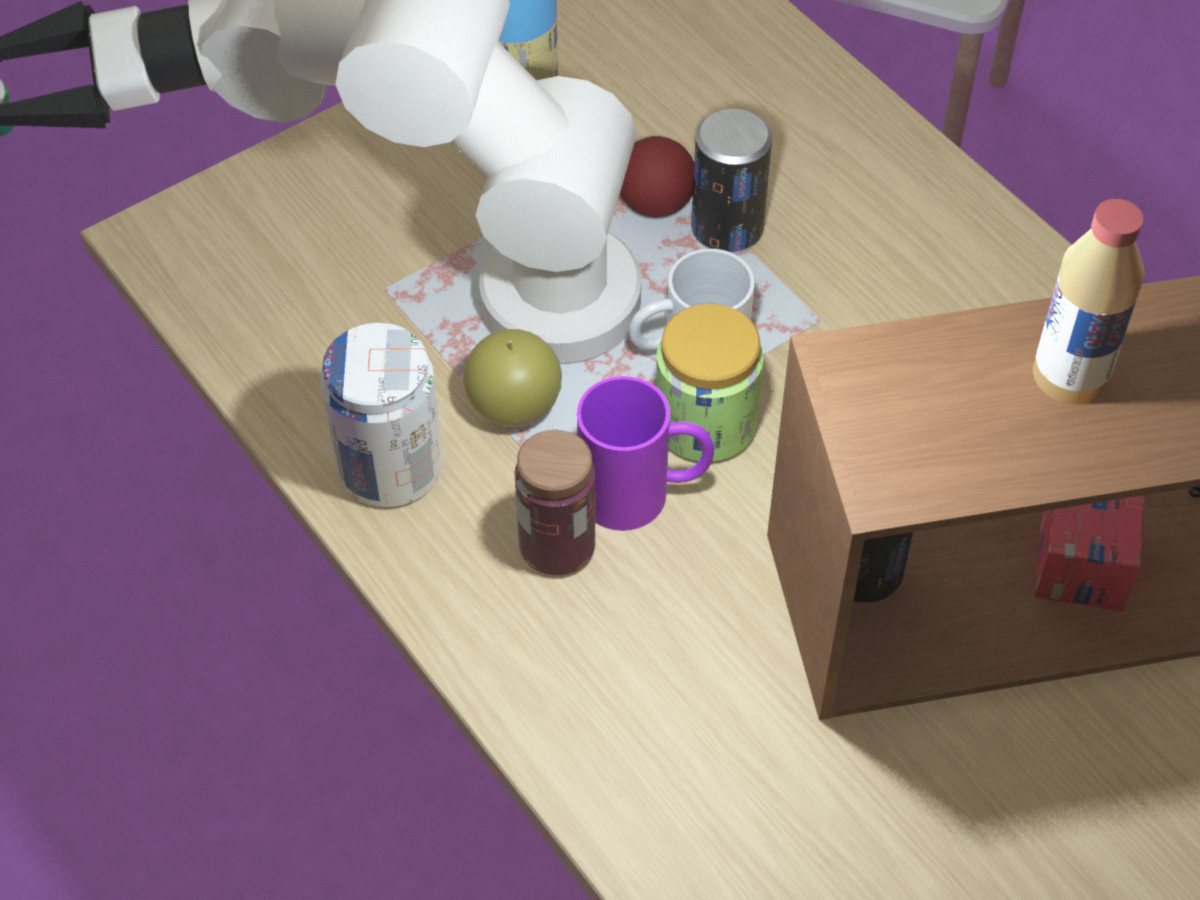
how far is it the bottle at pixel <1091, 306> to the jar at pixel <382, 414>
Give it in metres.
0.55 meters.
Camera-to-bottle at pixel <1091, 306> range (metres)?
1.31 meters.
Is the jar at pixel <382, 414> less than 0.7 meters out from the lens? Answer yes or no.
No.
